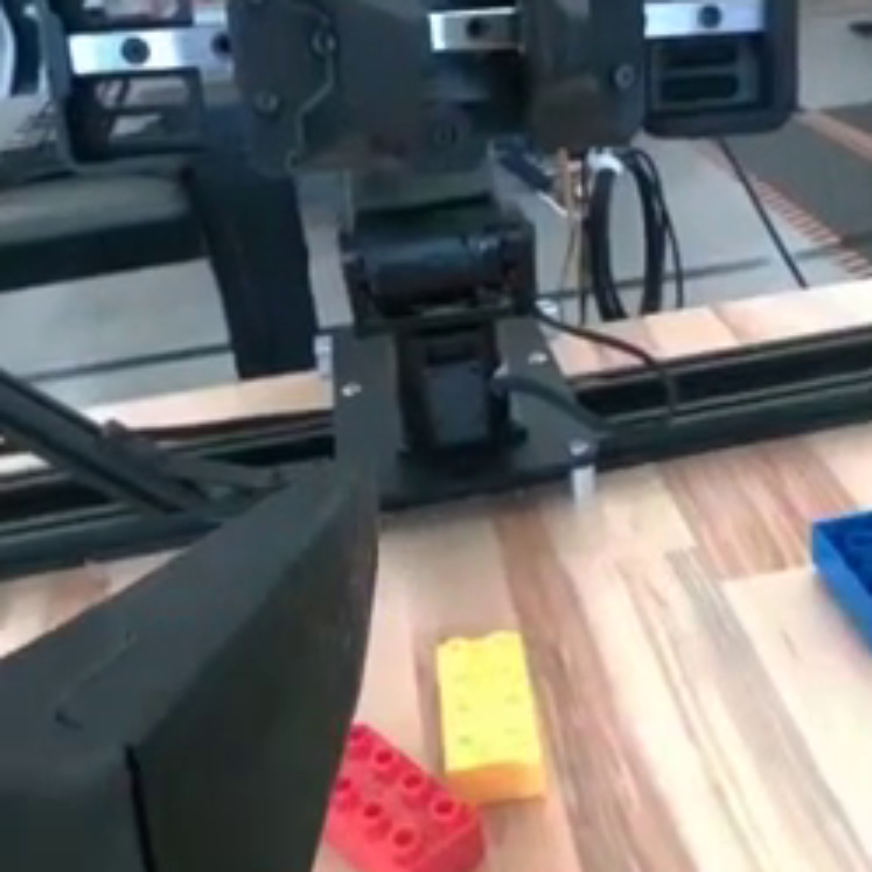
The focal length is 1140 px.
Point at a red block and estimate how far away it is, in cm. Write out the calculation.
Position in the image: (404, 831)
Endpoints: (351, 864), (429, 779)
Span in the image = √((429 - 351)² + (864 - 779)²) = 115 px
Physical span ≈ 3.6 cm
Distance from the camera = focal length · physical span / span in the image = 1140 · 3.6 / 115 = 35.7 cm
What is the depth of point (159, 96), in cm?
28.7
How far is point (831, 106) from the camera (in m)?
4.35
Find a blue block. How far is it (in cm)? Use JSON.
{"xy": [870, 565], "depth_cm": 45.0}
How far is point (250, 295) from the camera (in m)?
0.94
